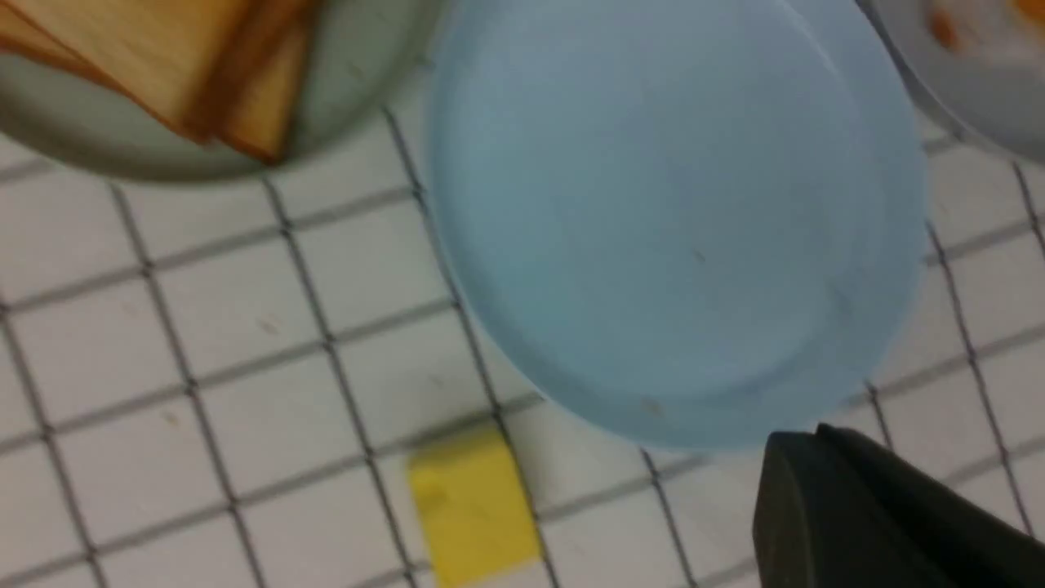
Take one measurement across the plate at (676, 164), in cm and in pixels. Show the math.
Real span ≈ 18.7 cm
Edge pixels: (434, 224), (922, 224)
Apparent span = 922 − 434 = 488 px
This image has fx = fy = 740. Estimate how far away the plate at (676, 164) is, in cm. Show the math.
Depth = focal length × real span / apparent span = 740 × 18.7 / 488 = 28.4 cm
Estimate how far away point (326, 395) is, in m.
0.264
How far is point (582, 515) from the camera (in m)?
0.275
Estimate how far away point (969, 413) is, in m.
0.301
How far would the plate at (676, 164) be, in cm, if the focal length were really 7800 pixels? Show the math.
Depth = focal length × real span / apparent span = 7800 × 18.7 / 488 = 298.9 cm
